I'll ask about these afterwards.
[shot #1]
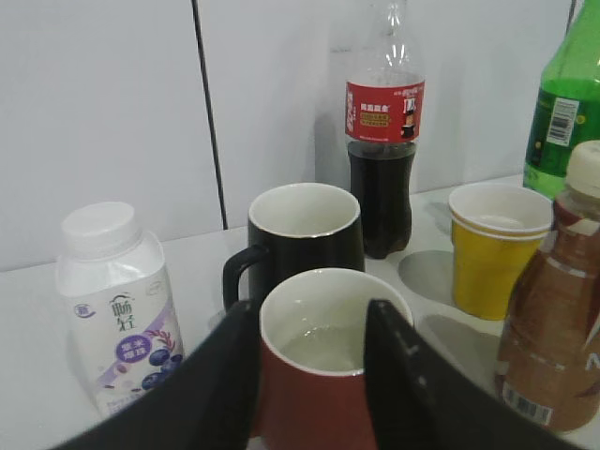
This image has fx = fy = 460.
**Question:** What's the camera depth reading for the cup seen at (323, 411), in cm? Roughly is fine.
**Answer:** 19

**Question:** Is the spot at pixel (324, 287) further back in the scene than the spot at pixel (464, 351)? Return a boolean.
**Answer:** False

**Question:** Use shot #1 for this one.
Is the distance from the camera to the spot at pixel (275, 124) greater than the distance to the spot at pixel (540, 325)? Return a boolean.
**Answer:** True

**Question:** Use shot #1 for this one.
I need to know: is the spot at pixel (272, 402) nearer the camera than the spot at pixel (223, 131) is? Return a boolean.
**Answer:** True

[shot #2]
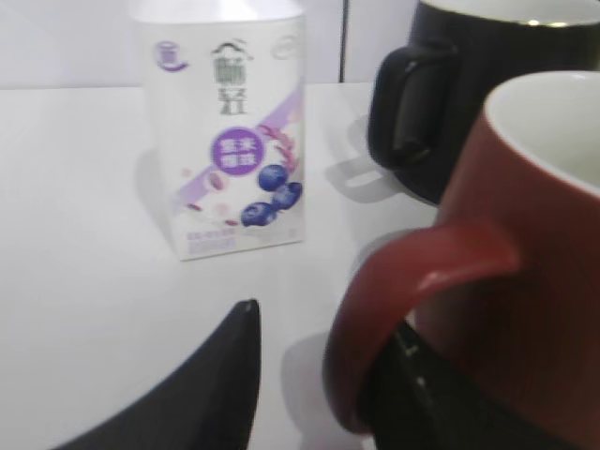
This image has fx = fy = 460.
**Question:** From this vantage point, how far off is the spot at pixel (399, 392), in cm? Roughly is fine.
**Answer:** 8

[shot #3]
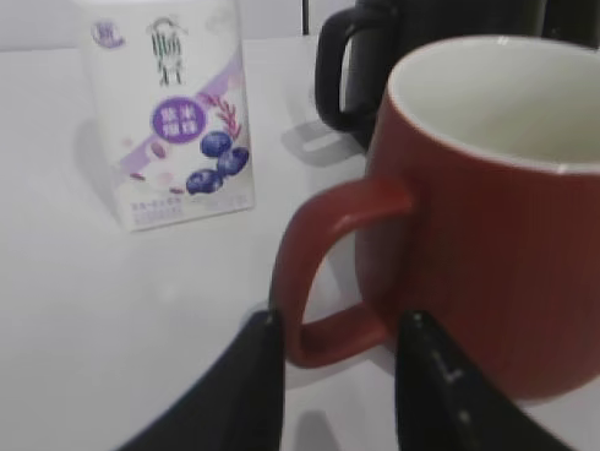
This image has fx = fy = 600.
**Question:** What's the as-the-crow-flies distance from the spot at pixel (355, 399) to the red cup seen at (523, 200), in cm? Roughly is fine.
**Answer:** 8

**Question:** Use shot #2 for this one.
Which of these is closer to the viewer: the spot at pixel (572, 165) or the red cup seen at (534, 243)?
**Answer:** red cup seen at (534, 243)

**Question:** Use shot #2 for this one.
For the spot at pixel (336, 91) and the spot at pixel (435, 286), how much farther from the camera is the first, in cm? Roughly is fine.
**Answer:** 25

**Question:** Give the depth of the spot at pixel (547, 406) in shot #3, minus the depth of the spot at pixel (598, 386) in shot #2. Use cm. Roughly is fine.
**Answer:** 8

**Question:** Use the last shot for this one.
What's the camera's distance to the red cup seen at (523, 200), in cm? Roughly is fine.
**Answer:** 14

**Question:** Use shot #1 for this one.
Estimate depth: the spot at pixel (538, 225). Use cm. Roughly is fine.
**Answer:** 32

